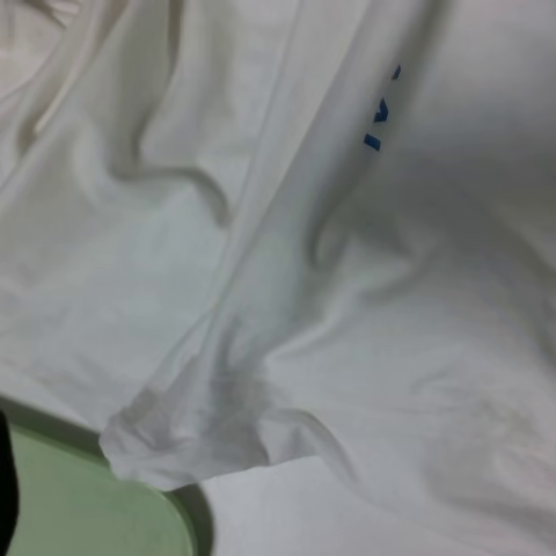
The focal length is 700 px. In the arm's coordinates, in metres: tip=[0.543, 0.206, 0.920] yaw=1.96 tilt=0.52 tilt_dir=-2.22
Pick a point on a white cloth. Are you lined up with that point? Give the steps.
White cloth: at (412, 323)
Where the gripper would land: (382, 371)
Gap right in the image ≈ 0.012 m
Gap up in the image ≈ 0.019 m
Image right, in the arm's axes = (cos(yaw), sin(yaw)) = (cos(1.96), sin(1.96)) = (-0.379, 0.925)
Image up, in the arm's axes = (-sin(yaw), cos(yaw)) = (-0.925, -0.379)
Move = gap right * image right + gap up * image up = 0.012 * (-0.379, 0.925) + 0.019 * (-0.925, -0.379) = (-0.022, 0.004) m
Target = tip + move = (0.543, 0.206) + (-0.022, 0.004) = (0.521, 0.210) m
Length of the move = sqrt((-0.022)^2 + 0.004^2) = 0.022 m
Lined up (within 0.02 m)? 0.022 >= 0.02, so no
